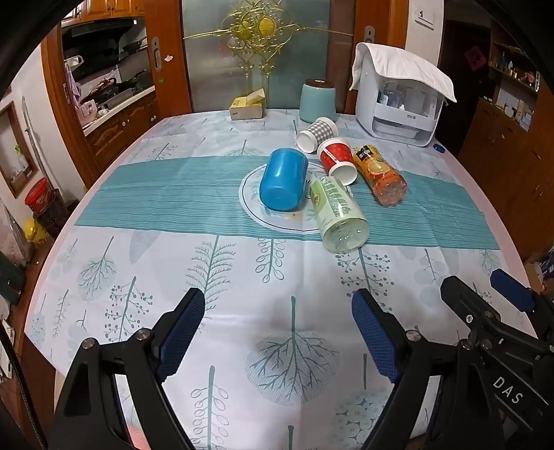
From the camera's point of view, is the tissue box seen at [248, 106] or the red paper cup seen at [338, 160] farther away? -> The tissue box.
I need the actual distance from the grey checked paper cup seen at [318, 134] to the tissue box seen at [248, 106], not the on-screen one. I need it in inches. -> Approximately 11.5 in.
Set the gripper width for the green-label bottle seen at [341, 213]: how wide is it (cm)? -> Approximately 6.0 cm.
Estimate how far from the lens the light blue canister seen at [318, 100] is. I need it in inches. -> Approximately 20.5 in.
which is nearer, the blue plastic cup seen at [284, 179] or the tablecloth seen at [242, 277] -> The tablecloth.
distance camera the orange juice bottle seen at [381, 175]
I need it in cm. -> Approximately 32.4 cm.
